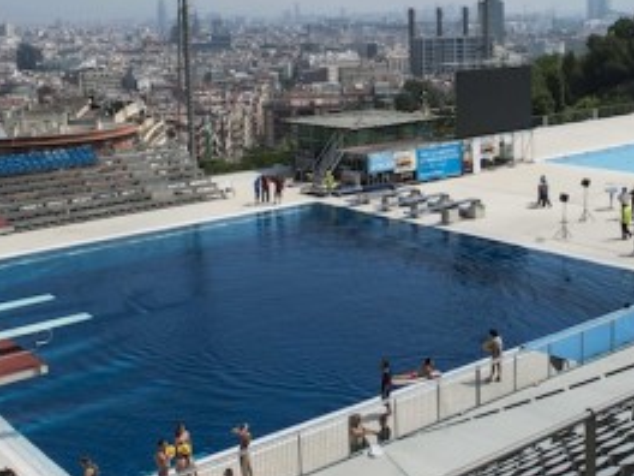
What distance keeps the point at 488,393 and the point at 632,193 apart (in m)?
16.0

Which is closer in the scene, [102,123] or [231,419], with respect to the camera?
[231,419]

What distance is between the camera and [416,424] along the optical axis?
14.9 meters

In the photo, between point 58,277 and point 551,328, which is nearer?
point 551,328

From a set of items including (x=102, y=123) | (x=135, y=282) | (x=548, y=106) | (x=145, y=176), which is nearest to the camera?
(x=135, y=282)

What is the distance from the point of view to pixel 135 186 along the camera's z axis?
1411 inches

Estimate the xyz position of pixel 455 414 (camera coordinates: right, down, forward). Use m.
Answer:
(2.08, 2.63, 14.94)

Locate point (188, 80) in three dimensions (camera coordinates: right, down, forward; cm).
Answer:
(-506, -623, 3868)

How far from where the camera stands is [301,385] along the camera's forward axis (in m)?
18.6

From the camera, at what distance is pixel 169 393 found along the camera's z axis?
1863 centimetres

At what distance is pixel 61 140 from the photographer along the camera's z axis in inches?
1896

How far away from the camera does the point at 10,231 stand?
106ft

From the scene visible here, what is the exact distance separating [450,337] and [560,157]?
23.2m

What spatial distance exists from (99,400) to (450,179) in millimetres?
22776

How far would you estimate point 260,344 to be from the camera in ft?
68.5

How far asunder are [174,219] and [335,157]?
7.79m

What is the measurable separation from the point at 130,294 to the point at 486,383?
12.1 m

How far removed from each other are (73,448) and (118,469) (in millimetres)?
1216

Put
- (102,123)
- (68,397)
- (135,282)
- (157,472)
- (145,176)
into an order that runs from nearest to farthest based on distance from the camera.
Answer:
(157,472), (68,397), (135,282), (145,176), (102,123)

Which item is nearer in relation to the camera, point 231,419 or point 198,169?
point 231,419

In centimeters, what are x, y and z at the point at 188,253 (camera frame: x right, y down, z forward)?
(-377, 42, 2939)

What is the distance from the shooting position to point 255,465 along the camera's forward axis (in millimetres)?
14112

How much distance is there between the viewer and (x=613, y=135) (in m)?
46.7
